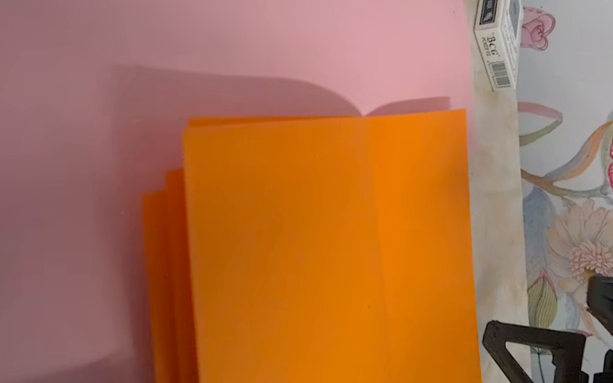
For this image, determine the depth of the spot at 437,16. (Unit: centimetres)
I'd estimate 25.1 cm.

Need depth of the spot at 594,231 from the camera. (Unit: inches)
Estimated at 19.0 in.

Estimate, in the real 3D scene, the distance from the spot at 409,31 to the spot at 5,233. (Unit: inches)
About 7.0 in.

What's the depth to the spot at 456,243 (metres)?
Maybe 0.238 m.

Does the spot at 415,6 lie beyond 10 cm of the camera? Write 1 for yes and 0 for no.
1

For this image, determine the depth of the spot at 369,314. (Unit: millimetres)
The depth is 177 mm.

